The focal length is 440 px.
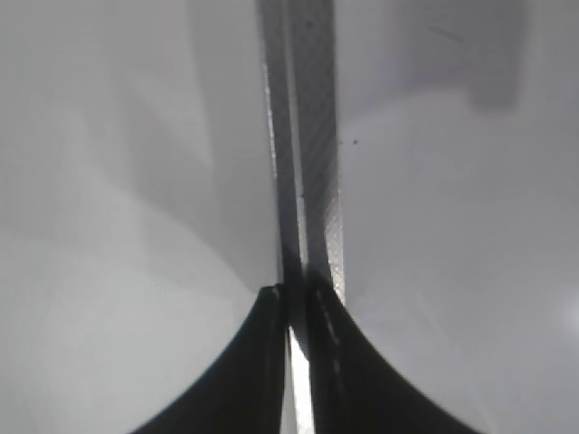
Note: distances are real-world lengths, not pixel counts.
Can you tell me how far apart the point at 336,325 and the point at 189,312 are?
0.169 ft

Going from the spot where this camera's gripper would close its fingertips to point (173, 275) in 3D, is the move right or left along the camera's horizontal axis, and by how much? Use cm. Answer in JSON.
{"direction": "left", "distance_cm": 3.5}

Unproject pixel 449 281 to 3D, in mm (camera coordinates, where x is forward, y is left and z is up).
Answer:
(129, -46, -23)

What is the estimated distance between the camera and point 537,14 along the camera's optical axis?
106 millimetres

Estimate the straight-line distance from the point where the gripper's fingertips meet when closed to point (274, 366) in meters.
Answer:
0.041

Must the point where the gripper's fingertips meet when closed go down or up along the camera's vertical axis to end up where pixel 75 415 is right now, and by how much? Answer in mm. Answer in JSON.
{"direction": "down", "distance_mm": 30}

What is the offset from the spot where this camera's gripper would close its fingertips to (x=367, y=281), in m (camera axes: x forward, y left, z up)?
(0.006, -0.019, 0.013)

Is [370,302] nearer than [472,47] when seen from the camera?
No

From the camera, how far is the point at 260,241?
0.120 metres

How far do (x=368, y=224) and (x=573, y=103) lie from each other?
60 mm

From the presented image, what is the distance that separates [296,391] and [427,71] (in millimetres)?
96

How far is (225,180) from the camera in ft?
0.373

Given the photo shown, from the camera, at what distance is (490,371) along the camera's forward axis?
140 mm

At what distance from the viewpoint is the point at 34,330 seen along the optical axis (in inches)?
4.98

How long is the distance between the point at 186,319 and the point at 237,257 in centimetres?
2.5

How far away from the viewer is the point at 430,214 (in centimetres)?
12.2

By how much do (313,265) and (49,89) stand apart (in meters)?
0.078

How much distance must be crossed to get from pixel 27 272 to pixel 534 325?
146 millimetres

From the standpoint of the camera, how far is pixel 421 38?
0.105 meters

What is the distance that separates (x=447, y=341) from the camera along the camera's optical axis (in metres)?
0.136

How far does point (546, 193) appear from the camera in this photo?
4.81 inches

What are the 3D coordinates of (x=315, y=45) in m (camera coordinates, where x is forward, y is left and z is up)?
(0.101, -0.006, 0.035)

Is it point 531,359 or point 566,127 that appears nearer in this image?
point 566,127

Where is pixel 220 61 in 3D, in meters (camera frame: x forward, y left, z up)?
(0.103, 0.016, 0.033)
